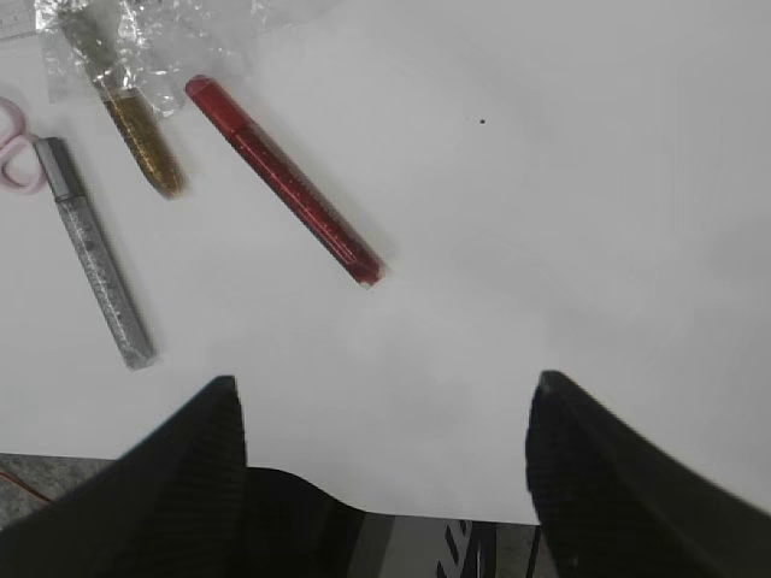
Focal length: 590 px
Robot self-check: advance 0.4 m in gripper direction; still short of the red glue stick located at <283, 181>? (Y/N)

N.

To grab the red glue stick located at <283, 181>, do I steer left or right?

left

